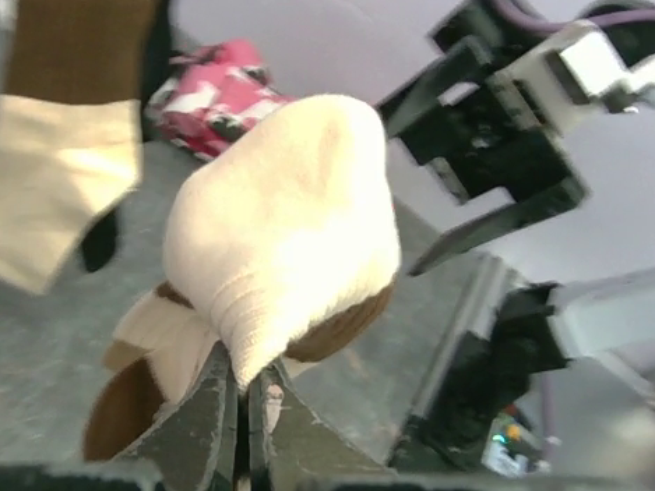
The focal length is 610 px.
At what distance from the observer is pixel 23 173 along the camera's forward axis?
0.371 meters

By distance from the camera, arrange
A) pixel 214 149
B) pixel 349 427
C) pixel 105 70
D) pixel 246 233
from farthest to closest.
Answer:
1. pixel 214 149
2. pixel 349 427
3. pixel 105 70
4. pixel 246 233

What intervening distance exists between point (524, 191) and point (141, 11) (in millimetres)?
290

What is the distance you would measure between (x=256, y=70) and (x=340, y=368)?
429 mm

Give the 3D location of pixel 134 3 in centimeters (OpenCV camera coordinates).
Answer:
(-10.3, -12.9, 31.6)

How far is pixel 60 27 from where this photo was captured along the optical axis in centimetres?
30.7

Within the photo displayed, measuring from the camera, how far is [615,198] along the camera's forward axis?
0.849 m

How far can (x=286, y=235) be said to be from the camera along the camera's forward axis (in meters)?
0.141

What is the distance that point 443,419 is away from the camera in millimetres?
631

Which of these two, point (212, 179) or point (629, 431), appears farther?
point (629, 431)

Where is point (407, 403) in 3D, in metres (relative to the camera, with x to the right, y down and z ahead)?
(0.080, 0.164, 0.631)

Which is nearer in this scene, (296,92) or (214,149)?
(214,149)

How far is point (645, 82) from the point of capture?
39.6 centimetres

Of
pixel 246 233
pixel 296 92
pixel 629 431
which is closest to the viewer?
pixel 246 233

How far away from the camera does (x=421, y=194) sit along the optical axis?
0.913m

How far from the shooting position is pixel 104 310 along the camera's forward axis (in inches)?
20.00

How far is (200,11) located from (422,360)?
0.632 metres

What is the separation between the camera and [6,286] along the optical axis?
18.57 inches

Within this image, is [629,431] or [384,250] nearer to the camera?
[384,250]

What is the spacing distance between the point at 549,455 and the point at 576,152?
1.290 feet

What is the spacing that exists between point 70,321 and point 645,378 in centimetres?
79.4

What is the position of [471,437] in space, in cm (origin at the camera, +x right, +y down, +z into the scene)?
(14.5, 19.7, 63.1)

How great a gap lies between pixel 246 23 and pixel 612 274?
64.2cm
